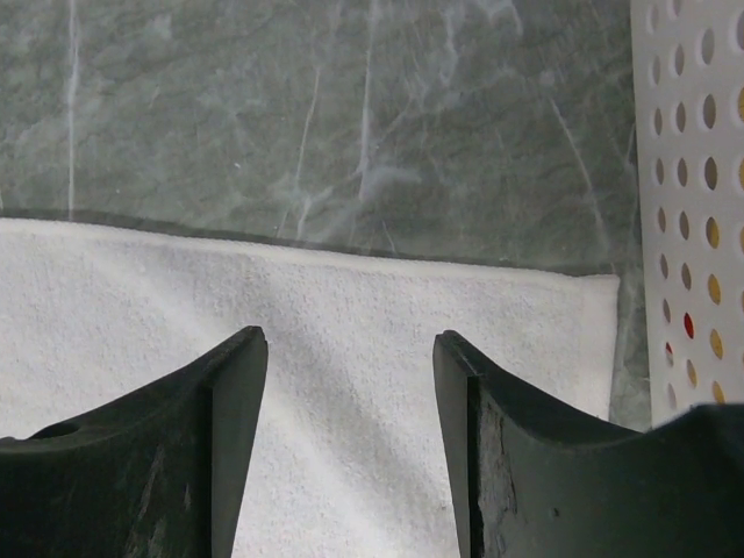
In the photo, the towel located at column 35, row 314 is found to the left of the gripper.
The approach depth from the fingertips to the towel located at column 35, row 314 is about 4 cm.
